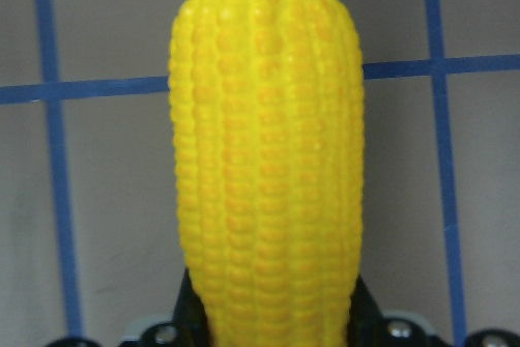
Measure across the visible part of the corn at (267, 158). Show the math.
Real size ≈ 5.4 cm
Endpoints: (175, 158), (362, 158)
Size in the image = 362 - 175 = 187 px
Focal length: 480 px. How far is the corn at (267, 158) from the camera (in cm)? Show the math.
Distance = focal length × real size / size in the image = 480 × 5.4 / 187 = 13.9 cm
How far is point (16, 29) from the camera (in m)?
0.309
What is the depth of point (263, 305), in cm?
13.0
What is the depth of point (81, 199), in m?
0.316
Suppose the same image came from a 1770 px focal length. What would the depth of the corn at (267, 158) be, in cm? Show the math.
Distance = focal length × real size / size in the image = 1770 × 5.4 / 187 = 51.1 cm
